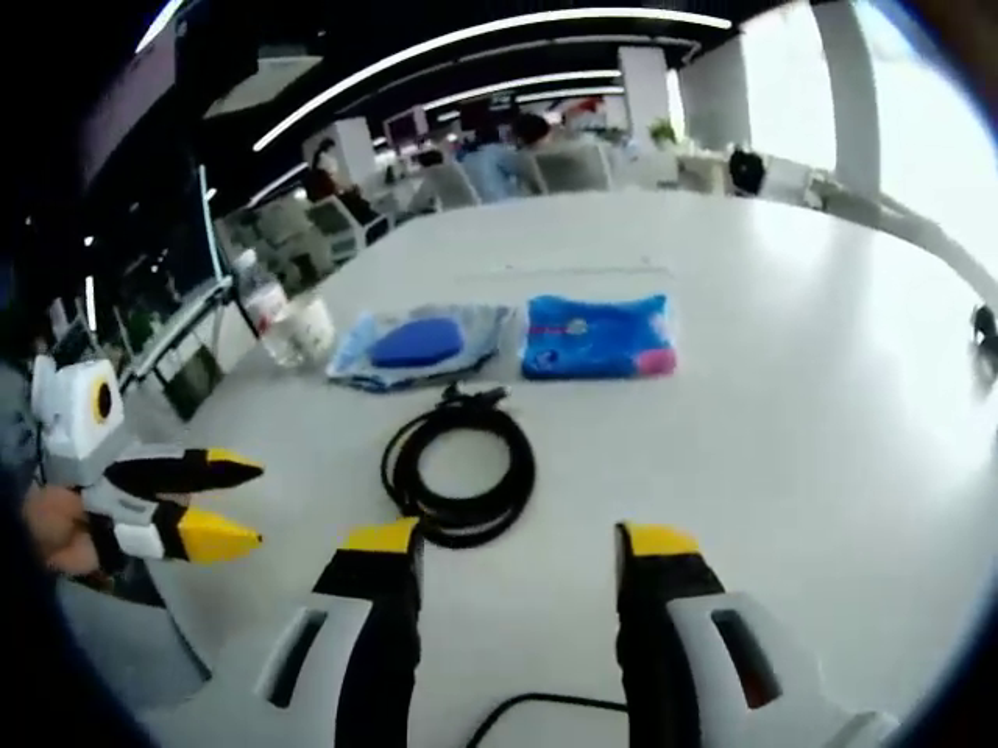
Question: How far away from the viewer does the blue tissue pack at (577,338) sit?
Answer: Along the camera's viewing axis, the blue tissue pack at (577,338) is 28.4 cm out.

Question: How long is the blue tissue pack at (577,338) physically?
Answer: Measured end to end, the blue tissue pack at (577,338) is approximately 12.5 cm.

